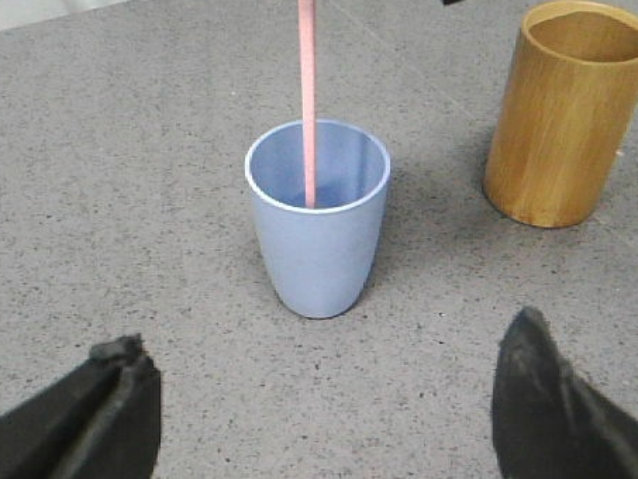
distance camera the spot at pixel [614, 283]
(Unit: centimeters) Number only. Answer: 44.6
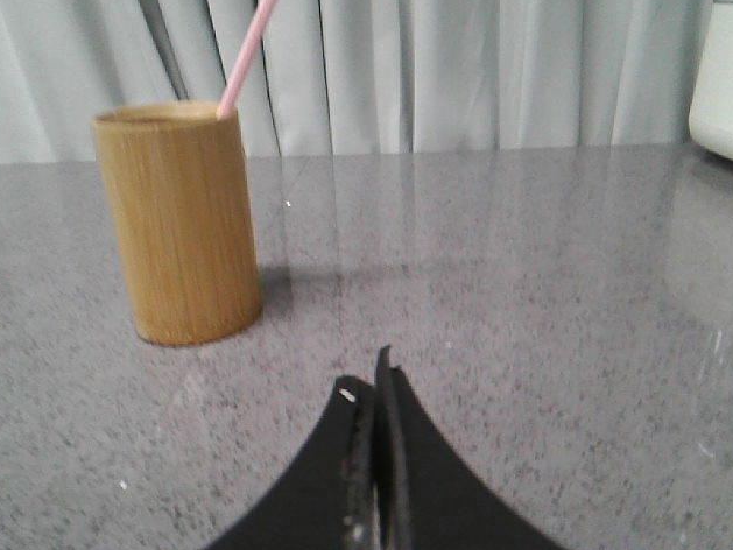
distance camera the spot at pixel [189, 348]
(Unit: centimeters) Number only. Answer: 34.6
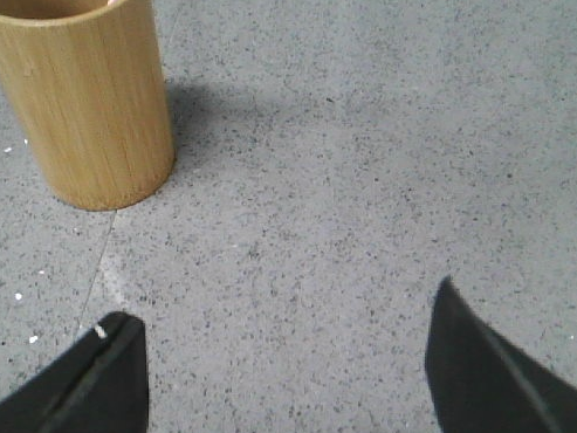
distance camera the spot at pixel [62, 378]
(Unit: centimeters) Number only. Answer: 8.7
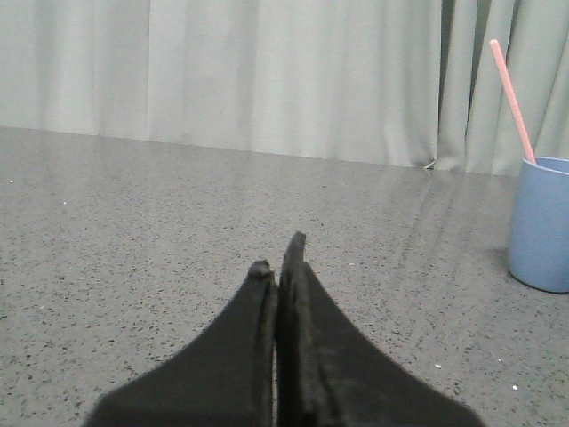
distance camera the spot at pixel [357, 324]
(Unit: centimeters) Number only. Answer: 30.4
